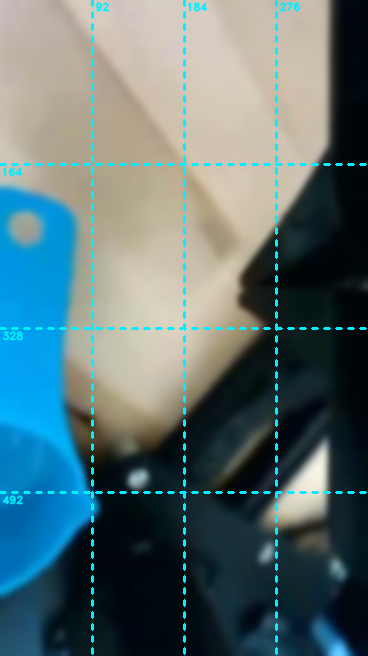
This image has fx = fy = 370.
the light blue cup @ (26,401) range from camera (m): 0.12
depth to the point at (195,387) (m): 0.19
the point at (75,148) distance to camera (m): 0.14
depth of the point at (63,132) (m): 0.13
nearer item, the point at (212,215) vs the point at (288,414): point at (212,215)
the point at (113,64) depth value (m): 0.13
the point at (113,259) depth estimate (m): 0.15
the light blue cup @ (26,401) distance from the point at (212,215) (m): 0.11
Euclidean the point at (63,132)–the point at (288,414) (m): 0.18
